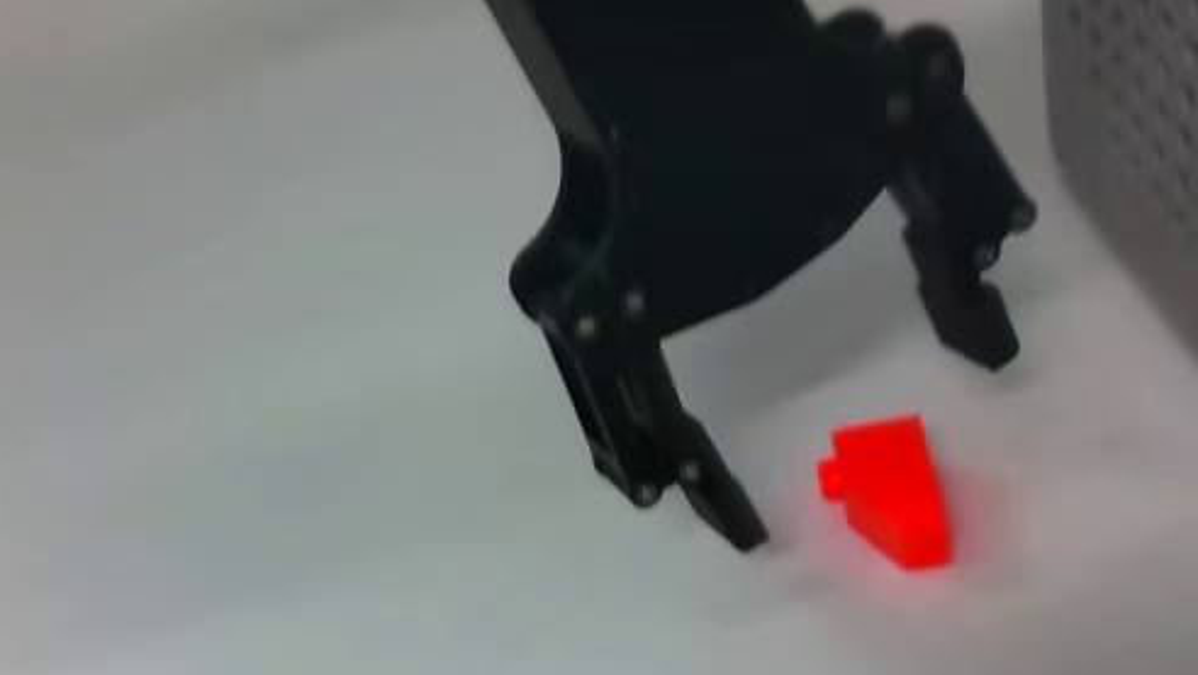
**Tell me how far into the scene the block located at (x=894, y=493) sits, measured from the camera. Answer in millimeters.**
The block located at (x=894, y=493) sits about 310 mm away.

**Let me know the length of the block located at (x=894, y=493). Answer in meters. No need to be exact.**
I make the block located at (x=894, y=493) about 0.03 m.

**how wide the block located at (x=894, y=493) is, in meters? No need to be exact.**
About 0.02 m across.

